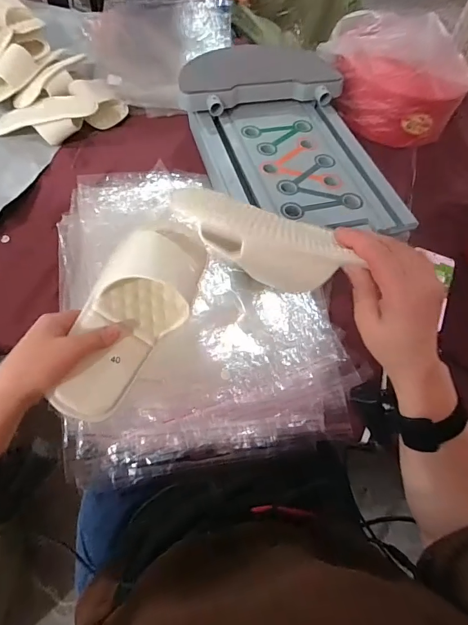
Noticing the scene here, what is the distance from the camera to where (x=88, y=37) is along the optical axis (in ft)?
3.223

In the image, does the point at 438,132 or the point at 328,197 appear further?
the point at 438,132

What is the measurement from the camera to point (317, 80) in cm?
75.8

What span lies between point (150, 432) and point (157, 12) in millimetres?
1113

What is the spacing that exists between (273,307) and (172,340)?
6.11 inches

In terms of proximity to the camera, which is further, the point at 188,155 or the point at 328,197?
the point at 188,155

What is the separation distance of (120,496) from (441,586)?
407 mm

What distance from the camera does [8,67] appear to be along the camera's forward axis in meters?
0.787

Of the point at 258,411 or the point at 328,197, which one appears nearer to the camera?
the point at 258,411

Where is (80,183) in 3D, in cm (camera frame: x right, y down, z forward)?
(-27.0, -22.7, 65.2)

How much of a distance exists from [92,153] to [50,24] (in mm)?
697

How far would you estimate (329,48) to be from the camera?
82.1 centimetres

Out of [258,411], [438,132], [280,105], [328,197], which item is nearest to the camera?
[258,411]

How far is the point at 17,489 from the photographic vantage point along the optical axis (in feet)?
1.159

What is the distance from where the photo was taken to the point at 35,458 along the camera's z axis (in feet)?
1.167

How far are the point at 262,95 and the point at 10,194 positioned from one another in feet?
1.750

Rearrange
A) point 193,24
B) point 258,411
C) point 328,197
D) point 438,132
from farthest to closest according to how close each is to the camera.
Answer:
1. point 193,24
2. point 438,132
3. point 328,197
4. point 258,411

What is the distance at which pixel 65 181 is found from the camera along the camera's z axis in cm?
72.7

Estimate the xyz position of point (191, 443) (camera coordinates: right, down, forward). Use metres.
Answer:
(-0.054, 0.164, 0.472)

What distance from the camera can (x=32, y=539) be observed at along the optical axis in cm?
96.0

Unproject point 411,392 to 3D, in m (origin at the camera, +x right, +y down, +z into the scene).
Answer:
(0.162, 0.073, 0.340)

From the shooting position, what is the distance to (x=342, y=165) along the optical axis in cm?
68.8

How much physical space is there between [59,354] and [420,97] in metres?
0.834
